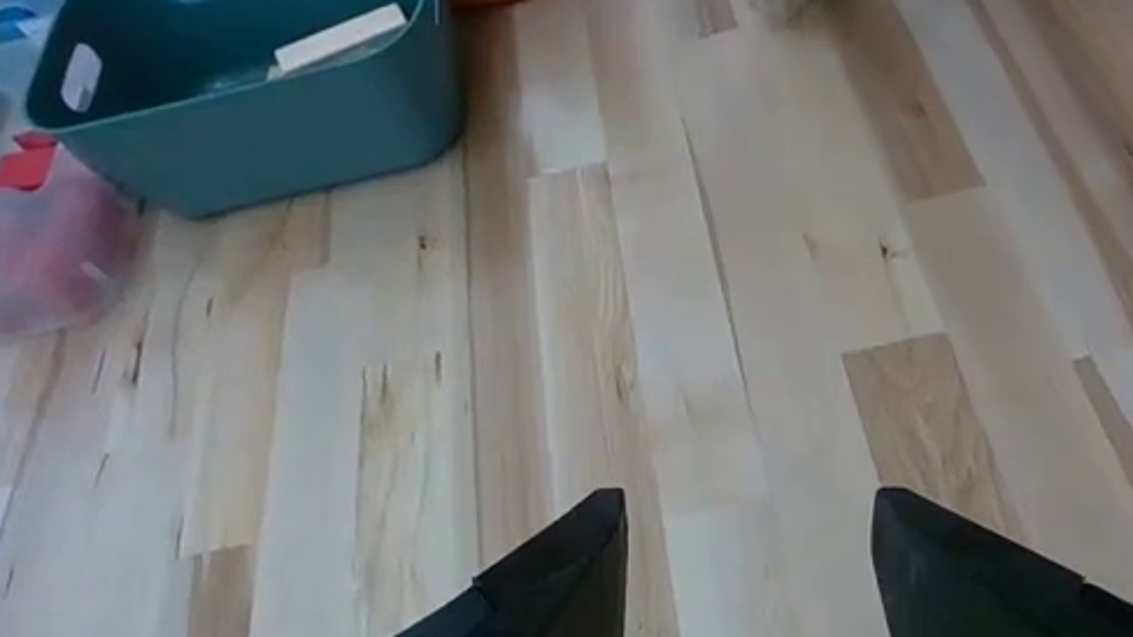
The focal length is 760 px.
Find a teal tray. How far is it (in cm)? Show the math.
Pixel: (215, 140)
Opposite edges: (29, 94), (461, 94)
Apparent span = 461 - 29 = 432 px
True span: about 21.0 cm
Depth = focal length * true span / apparent span = 760 * 21.0 / 432 = 36.9 cm
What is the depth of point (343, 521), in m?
0.325
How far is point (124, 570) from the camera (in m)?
0.329
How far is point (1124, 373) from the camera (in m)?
0.306
